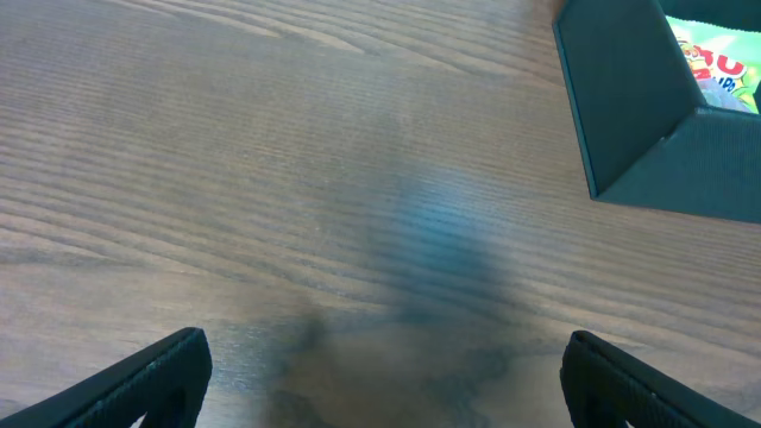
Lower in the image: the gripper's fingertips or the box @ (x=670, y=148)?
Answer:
the gripper's fingertips
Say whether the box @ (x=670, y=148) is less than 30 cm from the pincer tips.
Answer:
yep
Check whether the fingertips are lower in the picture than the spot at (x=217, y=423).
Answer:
nope
